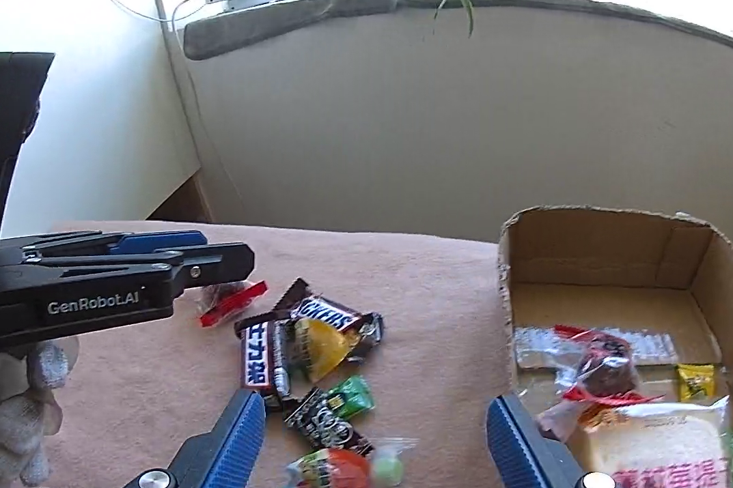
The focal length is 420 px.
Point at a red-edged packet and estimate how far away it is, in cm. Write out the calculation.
Position in the image: (227, 305)
Opposite edges: (198, 320), (266, 283)
Apparent span = sqrt((266 - 198)^2 + (320 - 283)^2) = 77 px
True span ≈ 5.5 cm
Depth = focal length * true span / apparent span = 420 * 5.5 / 77 = 30.0 cm
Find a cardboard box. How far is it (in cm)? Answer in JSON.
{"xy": [637, 271], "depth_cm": 26.4}
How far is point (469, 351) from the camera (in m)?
0.255
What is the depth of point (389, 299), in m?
0.294
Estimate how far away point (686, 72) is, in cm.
45.7
